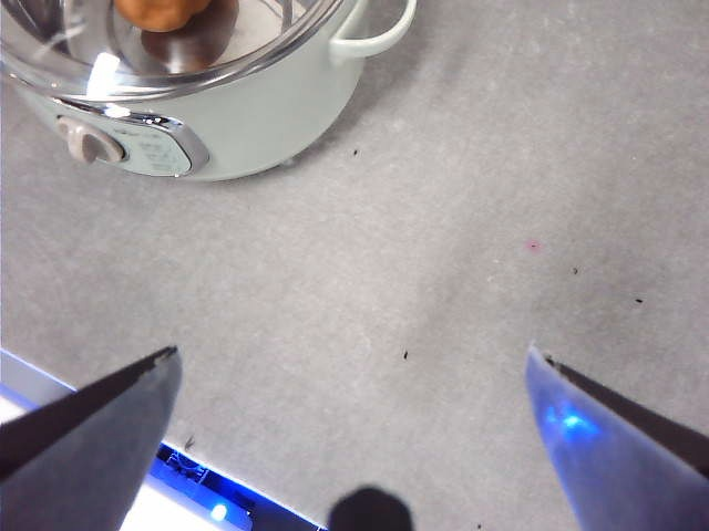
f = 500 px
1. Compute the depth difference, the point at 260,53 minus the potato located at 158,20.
Something like -0.064 m.
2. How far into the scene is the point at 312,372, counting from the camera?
Somewhere near 0.369 m.
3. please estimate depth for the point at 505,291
Its depth is about 0.391 m.
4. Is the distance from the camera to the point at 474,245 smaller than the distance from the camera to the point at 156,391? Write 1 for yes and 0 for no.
0
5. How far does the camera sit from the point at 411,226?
That's 0.399 m.
